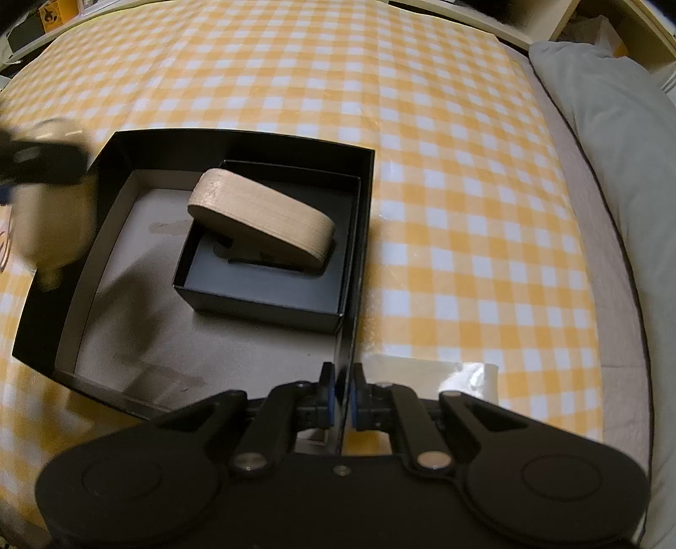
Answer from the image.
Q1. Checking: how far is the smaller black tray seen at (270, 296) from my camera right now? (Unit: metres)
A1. 0.171 metres from the camera.

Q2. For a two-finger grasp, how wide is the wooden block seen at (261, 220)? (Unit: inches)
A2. Something like 1.3 inches.

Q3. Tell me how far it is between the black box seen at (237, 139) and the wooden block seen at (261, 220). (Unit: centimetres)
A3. Approximately 7.1 centimetres.

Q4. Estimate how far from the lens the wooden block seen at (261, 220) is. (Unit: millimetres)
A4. Approximately 153 millimetres.

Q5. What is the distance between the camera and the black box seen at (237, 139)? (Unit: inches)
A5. It's roughly 6.9 inches from the lens.

